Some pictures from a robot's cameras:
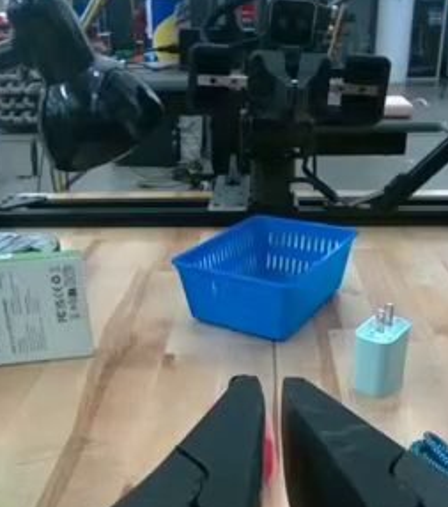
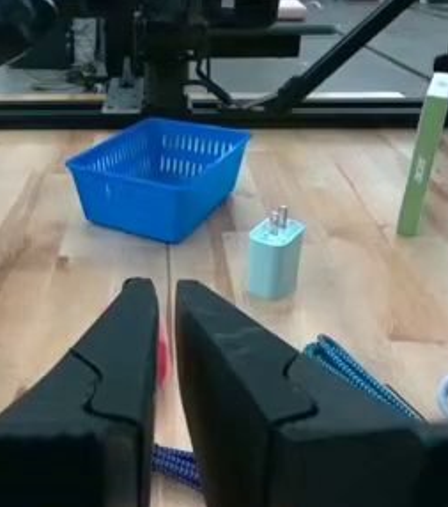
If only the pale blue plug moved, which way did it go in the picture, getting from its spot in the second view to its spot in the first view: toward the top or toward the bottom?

toward the bottom

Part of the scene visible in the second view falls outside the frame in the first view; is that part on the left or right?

right

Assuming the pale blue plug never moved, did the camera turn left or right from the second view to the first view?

left

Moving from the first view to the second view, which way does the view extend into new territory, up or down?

down

